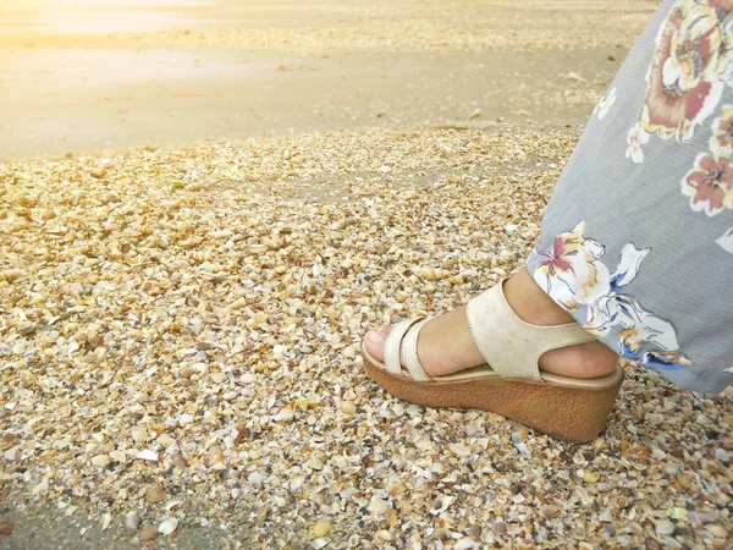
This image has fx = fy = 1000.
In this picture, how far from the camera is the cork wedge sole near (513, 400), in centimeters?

around 95cm

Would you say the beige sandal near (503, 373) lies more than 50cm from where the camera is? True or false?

true

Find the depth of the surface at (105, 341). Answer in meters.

around 1.09m

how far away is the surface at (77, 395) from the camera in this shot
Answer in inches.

around 40in

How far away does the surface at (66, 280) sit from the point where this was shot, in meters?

around 1.21m

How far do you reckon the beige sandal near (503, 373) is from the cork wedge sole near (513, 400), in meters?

around 0.03m

